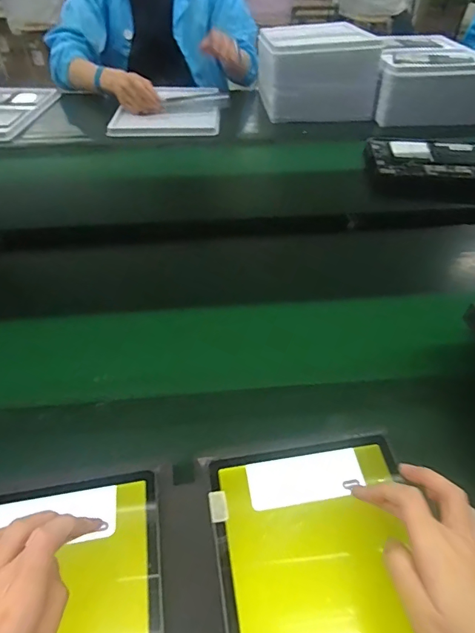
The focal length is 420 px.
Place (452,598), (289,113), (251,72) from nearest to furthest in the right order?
(452,598), (289,113), (251,72)

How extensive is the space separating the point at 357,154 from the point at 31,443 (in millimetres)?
814

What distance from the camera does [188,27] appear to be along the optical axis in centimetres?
115.0

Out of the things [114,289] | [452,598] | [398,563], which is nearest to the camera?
[452,598]

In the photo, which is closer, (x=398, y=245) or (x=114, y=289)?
(x=114, y=289)

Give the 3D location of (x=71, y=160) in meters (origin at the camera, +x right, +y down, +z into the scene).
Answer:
(-0.346, -0.327, 0.894)

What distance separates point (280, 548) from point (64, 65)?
1239mm

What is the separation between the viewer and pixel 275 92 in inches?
37.15

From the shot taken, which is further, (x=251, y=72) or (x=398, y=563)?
(x=251, y=72)

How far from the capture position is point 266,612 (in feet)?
0.98

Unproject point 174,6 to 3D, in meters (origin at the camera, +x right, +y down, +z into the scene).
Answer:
(-0.163, -0.809, 1.119)

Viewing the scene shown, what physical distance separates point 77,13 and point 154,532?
1.27m

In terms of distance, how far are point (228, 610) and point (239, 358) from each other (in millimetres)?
304

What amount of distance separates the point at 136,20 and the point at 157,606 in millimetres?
1331

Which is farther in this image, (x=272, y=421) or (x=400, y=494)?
(x=272, y=421)

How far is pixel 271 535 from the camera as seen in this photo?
333mm

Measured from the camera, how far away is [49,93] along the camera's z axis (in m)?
1.11

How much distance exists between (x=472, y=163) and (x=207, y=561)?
2.630ft

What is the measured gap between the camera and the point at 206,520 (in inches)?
13.36

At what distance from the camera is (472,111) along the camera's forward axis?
92.7 centimetres

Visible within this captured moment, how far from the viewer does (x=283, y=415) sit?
0.45 meters

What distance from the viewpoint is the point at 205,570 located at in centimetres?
31.4

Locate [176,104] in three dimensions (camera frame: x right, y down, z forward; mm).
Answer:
(-144, -497, 1000)
